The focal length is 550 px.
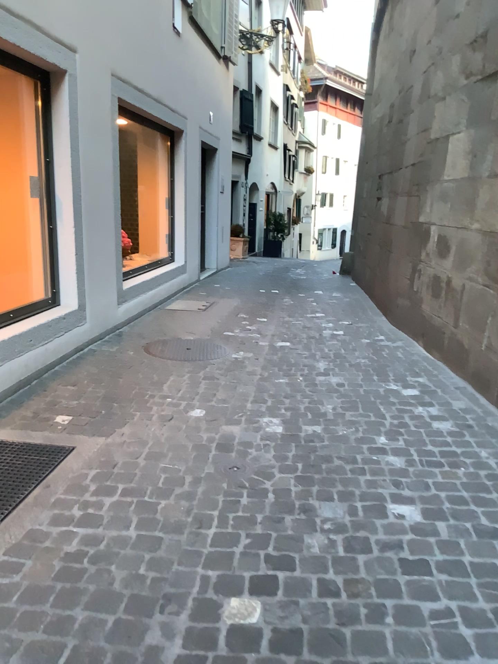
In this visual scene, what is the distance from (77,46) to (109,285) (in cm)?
188

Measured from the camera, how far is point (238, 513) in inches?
85.7

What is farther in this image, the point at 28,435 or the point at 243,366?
the point at 243,366

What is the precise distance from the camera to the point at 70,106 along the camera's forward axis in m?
4.02

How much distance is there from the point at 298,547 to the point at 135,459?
985mm

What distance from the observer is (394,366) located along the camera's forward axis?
161 inches

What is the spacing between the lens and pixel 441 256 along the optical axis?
169 inches

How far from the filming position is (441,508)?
2207 millimetres

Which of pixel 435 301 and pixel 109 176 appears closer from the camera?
pixel 435 301

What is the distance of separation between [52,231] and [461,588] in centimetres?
355

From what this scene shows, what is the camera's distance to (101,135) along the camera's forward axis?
179 inches

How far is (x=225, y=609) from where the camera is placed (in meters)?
1.67

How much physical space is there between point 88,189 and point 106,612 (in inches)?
139

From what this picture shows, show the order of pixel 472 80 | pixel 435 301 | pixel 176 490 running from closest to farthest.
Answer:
pixel 176 490 → pixel 472 80 → pixel 435 301

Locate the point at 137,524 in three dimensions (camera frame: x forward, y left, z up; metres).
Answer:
(2.10, 0.42, -0.76)

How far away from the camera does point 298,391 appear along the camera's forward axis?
3.57 meters

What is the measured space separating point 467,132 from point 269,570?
3339 millimetres

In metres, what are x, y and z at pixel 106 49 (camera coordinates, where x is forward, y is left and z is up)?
(4.50, 1.16, 2.25)

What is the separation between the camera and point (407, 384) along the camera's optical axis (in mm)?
3680

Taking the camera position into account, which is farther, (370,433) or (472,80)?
(472,80)

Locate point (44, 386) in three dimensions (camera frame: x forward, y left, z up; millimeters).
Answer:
(3586, 1326, -402)

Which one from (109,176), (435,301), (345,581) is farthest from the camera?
(109,176)

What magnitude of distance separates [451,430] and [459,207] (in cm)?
184
